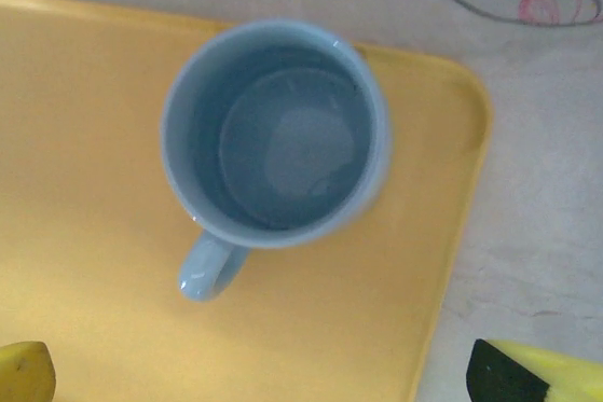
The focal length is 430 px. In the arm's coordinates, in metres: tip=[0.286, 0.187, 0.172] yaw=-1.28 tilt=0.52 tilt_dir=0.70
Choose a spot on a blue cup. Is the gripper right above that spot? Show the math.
Blue cup: pixel (275, 130)
Where the gripper would land: (320, 267)
Offset right in the image: about -0.024 m
Offset up in the image: about 0.079 m
Image right, in the arm's axes = (cos(yaw), sin(yaw)) = (cos(-1.28), sin(-1.28)) = (0.287, -0.958)
Image up, in the arm's axes = (-sin(yaw), cos(yaw)) = (0.958, 0.287)
Move = offset right * image right + offset up * image up = -0.024 * (0.287, -0.958) + 0.079 * (0.958, 0.287) = (0.069, 0.046) m
New position = tip + move = (0.286, 0.187) + (0.069, 0.046) = (0.355, 0.233) m
Distance to move = sqrt(0.069^2 + 0.046^2) = 0.083 m
Lined up (within 0.02 m)? 0.083 >= 0.02, so no
